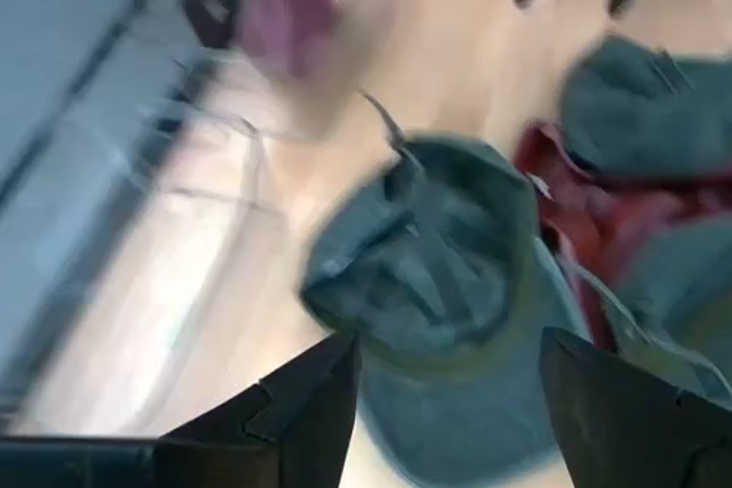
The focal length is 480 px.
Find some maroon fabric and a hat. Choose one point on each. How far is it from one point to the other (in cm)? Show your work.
Maroon fabric: at (601, 218), depth ≈ 35.9 cm
Hat: at (431, 276), depth ≈ 35.7 cm
Gap across the image ≈ 13.7 cm
Depth gap = 35.9 − 35.7 = 0.2 cm
Total distance = √(gap across the image² + depth gap²) = √(13.7² + 0.2²) = 13.7 cm
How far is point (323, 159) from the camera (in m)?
0.45
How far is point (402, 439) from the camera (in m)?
0.31
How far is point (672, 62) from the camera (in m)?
0.42
